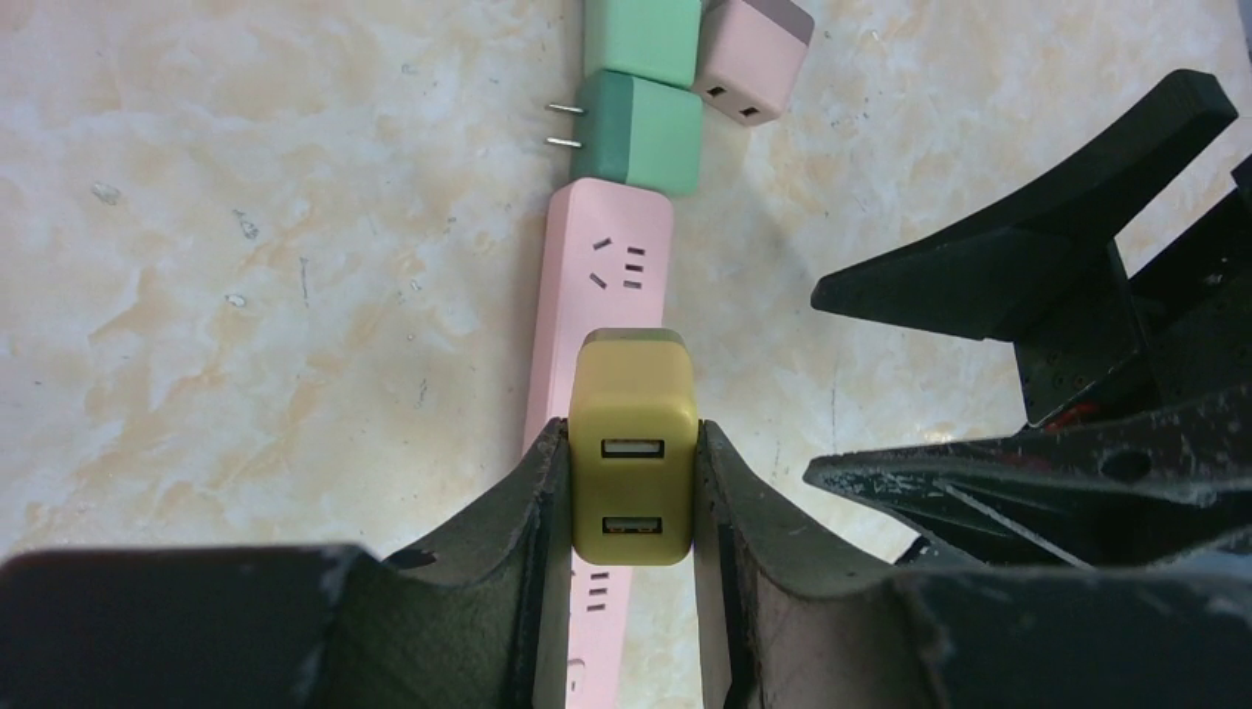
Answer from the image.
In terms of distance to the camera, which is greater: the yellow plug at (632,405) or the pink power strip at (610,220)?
the pink power strip
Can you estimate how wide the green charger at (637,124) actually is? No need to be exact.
5 centimetres
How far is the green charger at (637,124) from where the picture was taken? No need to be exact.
24 centimetres
